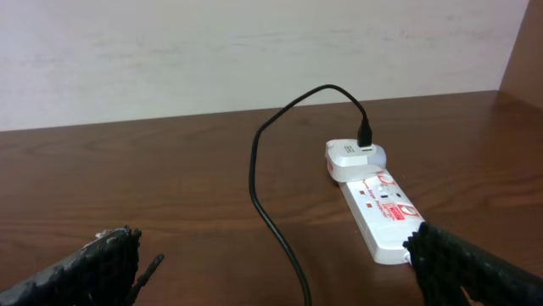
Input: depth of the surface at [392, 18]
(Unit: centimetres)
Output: approx. 54.5 cm
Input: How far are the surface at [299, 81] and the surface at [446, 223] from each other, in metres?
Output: approx. 0.401 m
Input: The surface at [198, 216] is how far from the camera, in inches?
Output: approx. 13.6 in
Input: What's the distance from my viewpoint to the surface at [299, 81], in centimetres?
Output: approx. 60.0 cm
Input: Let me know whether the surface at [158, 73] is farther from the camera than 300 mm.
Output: yes
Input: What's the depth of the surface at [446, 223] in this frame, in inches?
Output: approx. 11.9 in
